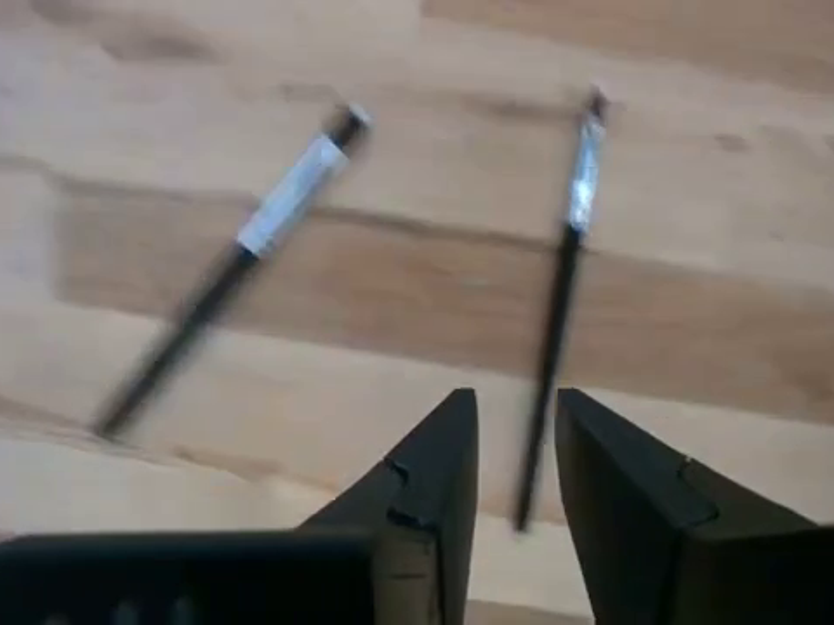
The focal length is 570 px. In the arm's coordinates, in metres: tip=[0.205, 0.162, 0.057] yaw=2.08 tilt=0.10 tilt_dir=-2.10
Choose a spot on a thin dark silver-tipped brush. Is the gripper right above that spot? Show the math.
Thin dark silver-tipped brush: at (593, 124)
Spot straight below the gripper: (516, 313)
Error right in the picture ≈ 0.021 m
Error up in the picture ≈ 0.057 m
Picture right, in the arm's axes = (cos(yaw), sin(yaw)) = (cos(2.08), sin(2.08)) = (-0.487, 0.873)
Picture up, in the arm's axes = (-sin(yaw), cos(yaw)) = (-0.873, -0.487)
Move = error right × picture right + error up × picture up = 0.021 × (-0.487, 0.873) + 0.057 × (-0.873, -0.487) = (-0.060, -0.009) m
Goal = tip + move = (0.205, 0.162) + (-0.060, -0.009) = (0.145, 0.153) m
Distance to move = √((-0.060)² + (-0.009)²) = 0.061 m
Lined up (within 0.02 m)? 0.061 ≥ 0.02, so no
